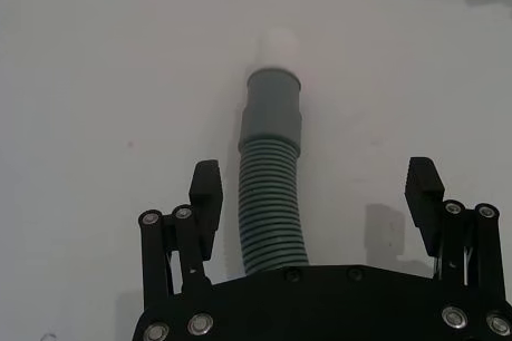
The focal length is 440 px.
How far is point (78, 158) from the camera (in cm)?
26.8
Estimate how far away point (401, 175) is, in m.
0.214
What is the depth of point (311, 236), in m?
0.210
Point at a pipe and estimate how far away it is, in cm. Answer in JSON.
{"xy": [272, 211], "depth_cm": 18.4}
